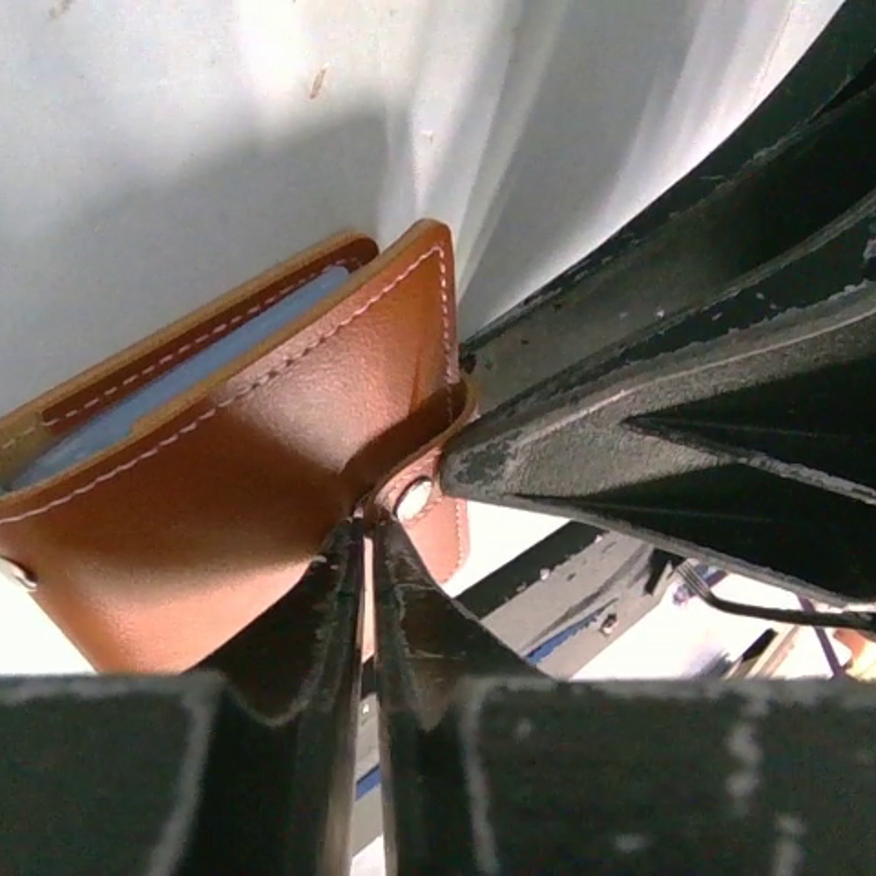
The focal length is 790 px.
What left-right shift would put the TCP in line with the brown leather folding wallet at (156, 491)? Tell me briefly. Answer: Something like 1.1 in left.
